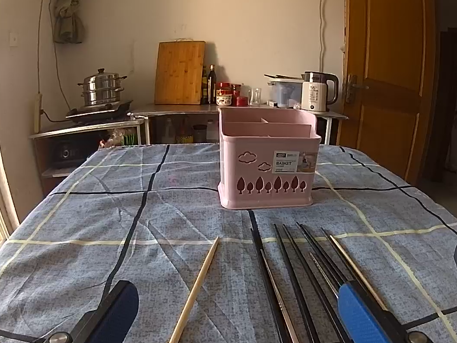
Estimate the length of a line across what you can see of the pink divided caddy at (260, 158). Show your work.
Real size ≈ 14.4 cm
Edges: (220, 158), (316, 159)
Apparent size = √((316 − 220)² + (159 − 158)²) = 96 px
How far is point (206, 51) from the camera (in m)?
1.529
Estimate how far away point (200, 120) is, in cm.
162.3
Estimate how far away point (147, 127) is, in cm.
129.0
